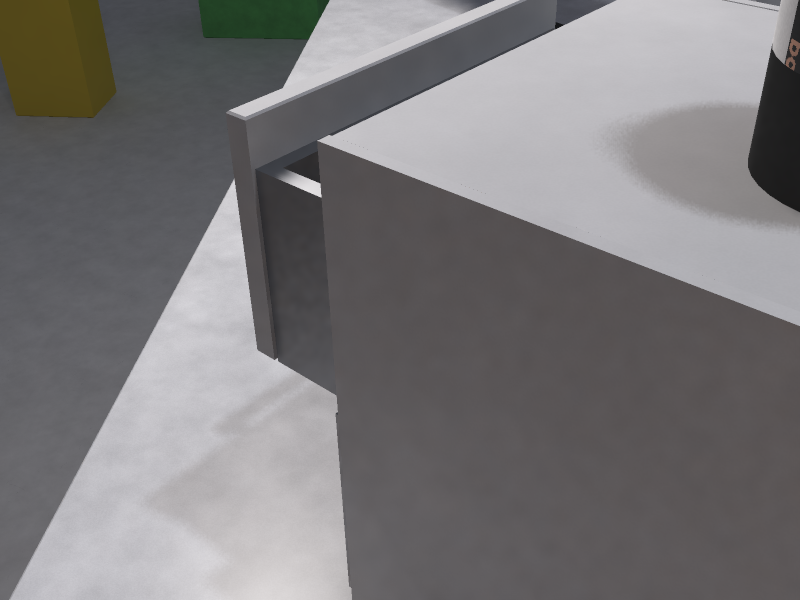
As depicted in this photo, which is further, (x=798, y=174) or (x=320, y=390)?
(x=320, y=390)

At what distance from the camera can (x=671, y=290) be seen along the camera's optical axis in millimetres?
260

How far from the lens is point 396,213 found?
323 millimetres

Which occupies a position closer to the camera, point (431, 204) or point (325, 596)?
point (431, 204)

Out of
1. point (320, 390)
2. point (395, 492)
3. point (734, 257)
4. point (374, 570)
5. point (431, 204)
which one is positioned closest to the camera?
point (734, 257)

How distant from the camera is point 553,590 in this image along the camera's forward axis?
0.360 meters

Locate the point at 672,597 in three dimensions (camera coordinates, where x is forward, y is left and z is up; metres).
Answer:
(0.316, -0.091, -0.100)

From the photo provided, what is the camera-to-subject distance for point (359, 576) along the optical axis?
18.18 inches

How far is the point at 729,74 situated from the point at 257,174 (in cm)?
19.5

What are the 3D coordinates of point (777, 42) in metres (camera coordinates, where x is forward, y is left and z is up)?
(0.283, -0.113, 0.077)

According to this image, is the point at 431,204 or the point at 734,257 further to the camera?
the point at 431,204

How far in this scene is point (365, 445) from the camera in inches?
15.89

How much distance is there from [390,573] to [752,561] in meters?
0.196

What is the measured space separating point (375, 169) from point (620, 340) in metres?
0.101

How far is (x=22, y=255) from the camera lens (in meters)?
2.400

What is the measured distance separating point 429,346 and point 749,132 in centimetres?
13.6

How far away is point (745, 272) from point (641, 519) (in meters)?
0.095

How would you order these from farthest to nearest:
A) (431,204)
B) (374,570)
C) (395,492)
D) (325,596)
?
(325,596) → (374,570) → (395,492) → (431,204)

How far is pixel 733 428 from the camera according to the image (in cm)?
26.7

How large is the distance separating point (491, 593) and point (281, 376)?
0.971 feet

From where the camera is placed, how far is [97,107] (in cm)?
311.7

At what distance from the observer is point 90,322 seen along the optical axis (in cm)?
215.4

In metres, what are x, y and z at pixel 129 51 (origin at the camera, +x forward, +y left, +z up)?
(3.606, 1.034, 0.950)
